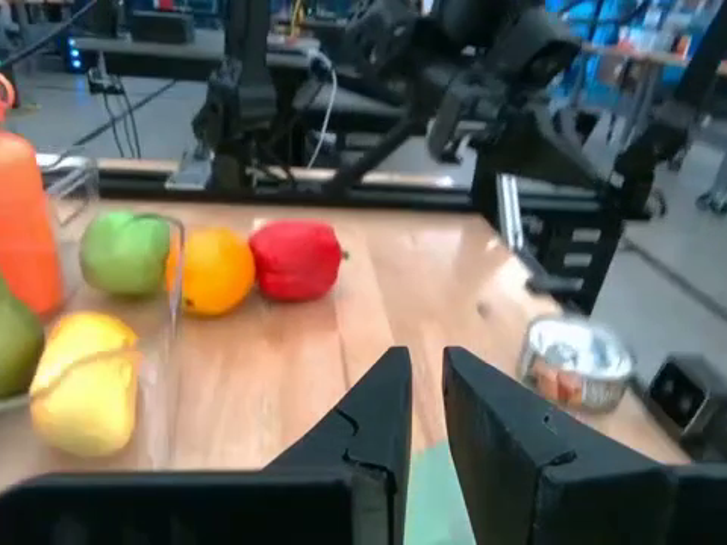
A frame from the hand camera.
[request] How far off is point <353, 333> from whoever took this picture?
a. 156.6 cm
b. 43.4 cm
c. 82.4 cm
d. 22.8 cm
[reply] b
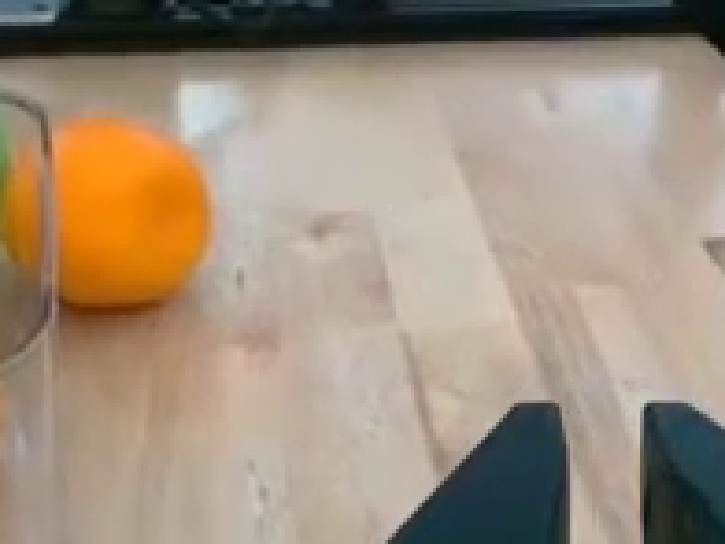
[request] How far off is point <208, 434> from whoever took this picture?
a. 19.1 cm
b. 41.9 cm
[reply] b
